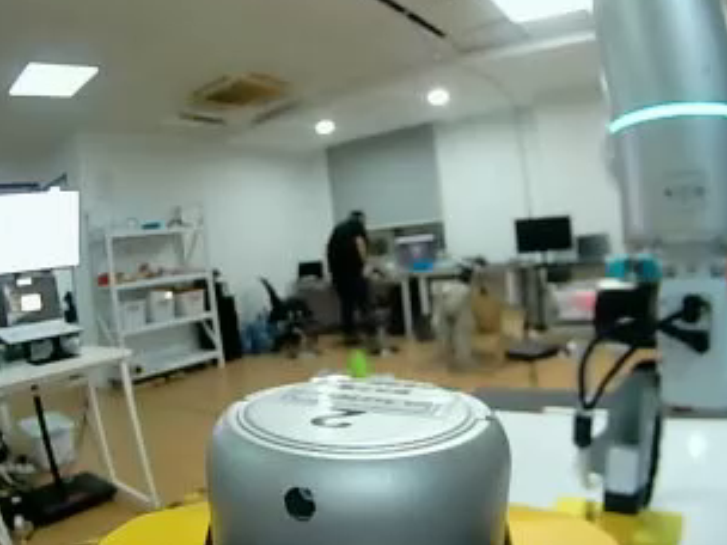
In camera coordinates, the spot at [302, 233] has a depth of 20.8 ft.
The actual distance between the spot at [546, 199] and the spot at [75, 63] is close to 15.1 ft.
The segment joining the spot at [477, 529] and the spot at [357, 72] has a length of 14.9 ft.
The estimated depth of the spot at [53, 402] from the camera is 12.3 ft.
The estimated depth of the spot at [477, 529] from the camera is 0.2 ft.
